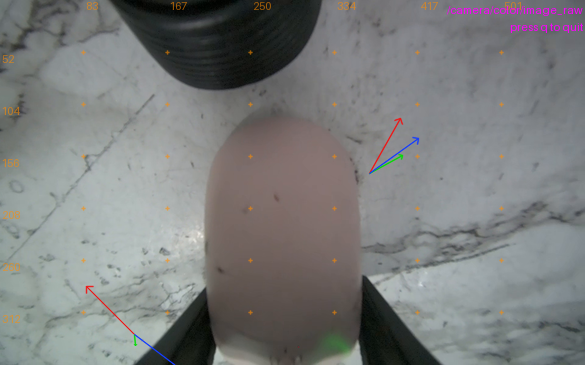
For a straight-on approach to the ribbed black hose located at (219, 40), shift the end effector 1.7 cm left and 9.4 cm up.
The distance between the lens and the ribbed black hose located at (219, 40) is 5.2 cm.
